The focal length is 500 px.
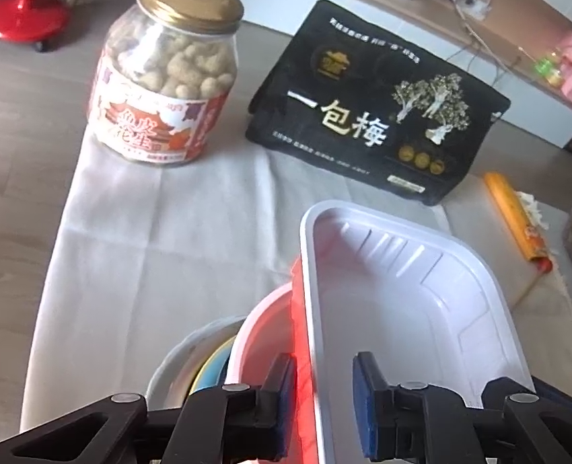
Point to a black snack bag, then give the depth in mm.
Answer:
(375, 116), 504 mm

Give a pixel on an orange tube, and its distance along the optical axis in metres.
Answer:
(513,220), 0.648 metres

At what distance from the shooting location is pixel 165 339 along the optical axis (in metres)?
0.343

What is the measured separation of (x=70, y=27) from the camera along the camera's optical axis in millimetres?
1197

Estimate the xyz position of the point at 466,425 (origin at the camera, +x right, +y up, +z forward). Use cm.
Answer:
(3.2, -3.5, 8.1)

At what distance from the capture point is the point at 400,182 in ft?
1.801

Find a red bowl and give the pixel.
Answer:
(261,337)

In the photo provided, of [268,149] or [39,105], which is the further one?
[39,105]

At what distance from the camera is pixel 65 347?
1.002 ft

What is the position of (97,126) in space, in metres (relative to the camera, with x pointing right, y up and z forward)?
(-0.168, 0.094, 0.421)

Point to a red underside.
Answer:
(305, 404)

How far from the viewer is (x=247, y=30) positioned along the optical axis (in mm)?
1589

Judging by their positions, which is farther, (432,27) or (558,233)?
(432,27)

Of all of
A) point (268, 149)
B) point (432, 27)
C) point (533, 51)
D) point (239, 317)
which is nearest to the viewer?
point (239, 317)

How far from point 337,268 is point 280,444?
0.150 meters

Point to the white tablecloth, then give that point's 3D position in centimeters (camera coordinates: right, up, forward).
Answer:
[160, 230], at (-10.2, 0.2, 39.9)

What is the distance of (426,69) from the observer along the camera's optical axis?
0.472 meters

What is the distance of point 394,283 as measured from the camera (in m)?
0.249

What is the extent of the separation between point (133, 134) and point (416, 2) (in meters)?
1.711

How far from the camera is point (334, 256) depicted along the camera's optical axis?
23.9 centimetres

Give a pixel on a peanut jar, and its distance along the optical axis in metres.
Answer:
[163,68], 0.378 metres

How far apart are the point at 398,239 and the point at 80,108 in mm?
983

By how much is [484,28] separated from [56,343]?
2.199 m
